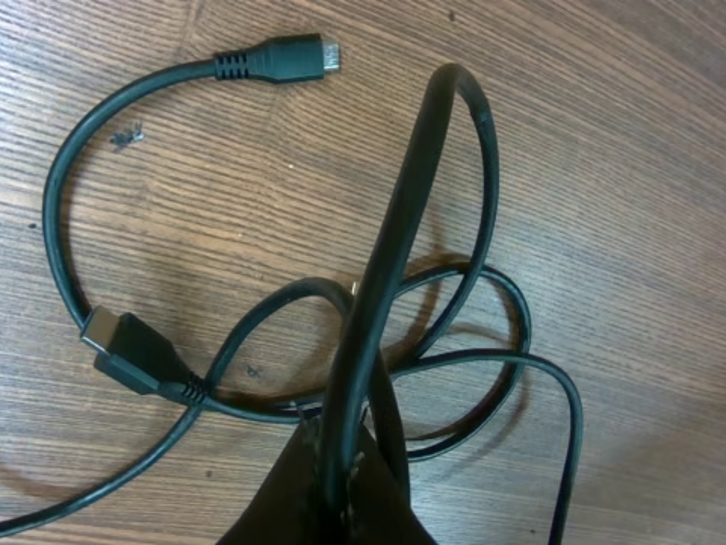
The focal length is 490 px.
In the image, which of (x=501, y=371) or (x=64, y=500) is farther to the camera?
(x=501, y=371)

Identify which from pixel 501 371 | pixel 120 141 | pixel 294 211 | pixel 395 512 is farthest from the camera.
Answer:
pixel 501 371

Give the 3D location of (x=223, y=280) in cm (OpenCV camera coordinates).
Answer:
(-5.6, 0.3, 19.2)

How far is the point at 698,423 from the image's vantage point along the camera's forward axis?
0.31 metres

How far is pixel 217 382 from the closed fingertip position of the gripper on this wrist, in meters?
0.12

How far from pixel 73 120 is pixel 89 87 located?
0.041 ft

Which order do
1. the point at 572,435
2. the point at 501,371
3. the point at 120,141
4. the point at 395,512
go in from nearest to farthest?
the point at 395,512
the point at 120,141
the point at 501,371
the point at 572,435

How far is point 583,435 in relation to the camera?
0.28 m

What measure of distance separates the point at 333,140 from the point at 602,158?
0.432ft

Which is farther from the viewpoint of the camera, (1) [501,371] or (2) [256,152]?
(1) [501,371]

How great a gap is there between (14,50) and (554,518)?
1.124ft

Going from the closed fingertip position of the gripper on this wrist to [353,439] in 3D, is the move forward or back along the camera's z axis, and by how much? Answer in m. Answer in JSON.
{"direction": "back", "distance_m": 0.022}

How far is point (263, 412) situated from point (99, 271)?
3.48 inches

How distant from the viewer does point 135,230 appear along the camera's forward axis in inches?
6.94

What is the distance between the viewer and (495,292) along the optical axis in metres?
0.24

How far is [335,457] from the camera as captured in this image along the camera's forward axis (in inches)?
2.79

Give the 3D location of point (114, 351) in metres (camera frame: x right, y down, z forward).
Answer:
(-0.087, 0.028, 0.166)

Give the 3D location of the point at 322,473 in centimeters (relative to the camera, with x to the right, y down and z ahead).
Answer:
(-0.6, 2.9, 7.0)

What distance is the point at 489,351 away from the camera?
237mm

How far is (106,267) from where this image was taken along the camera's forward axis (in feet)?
0.58

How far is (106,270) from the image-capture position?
0.18m

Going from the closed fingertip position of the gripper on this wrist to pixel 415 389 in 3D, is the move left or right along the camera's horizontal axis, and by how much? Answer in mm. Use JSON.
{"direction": "right", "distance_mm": 31}

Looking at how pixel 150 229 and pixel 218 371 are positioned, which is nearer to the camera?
pixel 150 229

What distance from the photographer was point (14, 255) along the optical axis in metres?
0.17

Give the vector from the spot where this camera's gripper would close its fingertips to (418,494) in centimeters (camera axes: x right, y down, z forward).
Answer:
(3.4, 8.1, 15.9)

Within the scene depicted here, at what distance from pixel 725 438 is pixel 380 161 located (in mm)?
300

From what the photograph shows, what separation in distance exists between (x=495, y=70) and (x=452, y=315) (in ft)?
0.35
